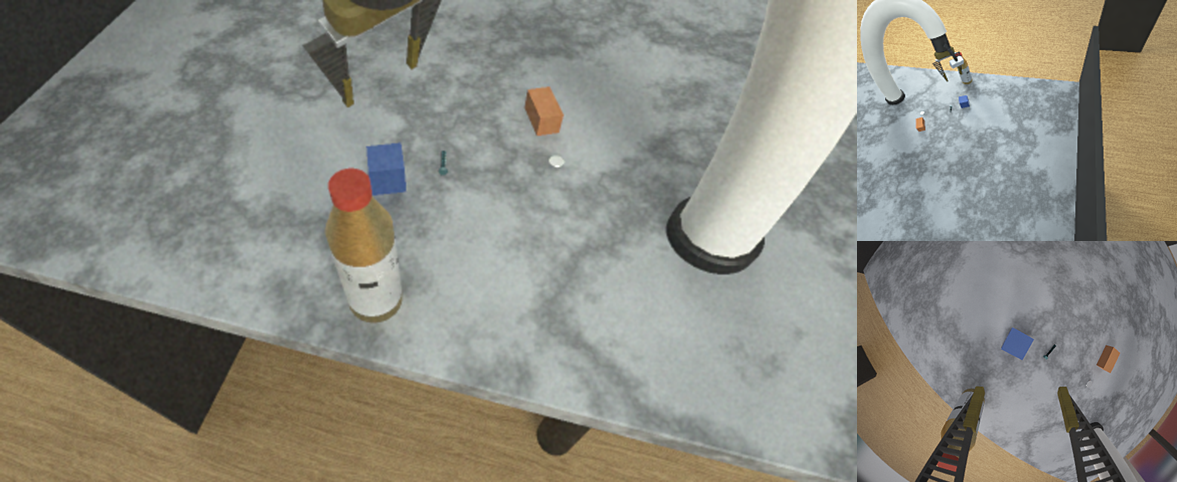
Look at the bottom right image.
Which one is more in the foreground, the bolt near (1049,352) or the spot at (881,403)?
the bolt near (1049,352)
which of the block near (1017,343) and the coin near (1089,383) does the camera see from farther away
the coin
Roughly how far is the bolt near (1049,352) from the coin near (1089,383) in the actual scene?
13.5 centimeters
